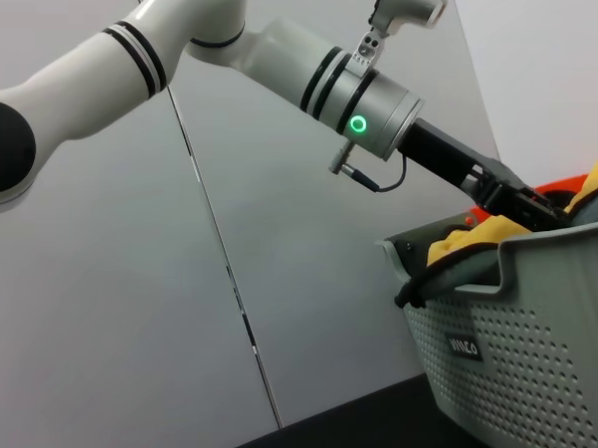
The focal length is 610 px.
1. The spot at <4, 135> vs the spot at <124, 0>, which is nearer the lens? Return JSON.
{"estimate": "spot at <4, 135>"}
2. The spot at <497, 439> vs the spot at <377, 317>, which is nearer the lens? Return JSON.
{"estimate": "spot at <497, 439>"}
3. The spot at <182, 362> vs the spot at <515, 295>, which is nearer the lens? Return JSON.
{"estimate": "spot at <515, 295>"}
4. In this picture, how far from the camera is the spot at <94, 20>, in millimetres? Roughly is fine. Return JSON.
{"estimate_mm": 715}
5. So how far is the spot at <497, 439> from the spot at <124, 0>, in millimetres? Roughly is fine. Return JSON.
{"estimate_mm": 616}
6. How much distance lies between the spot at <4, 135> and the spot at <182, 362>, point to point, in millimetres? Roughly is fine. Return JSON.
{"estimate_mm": 413}
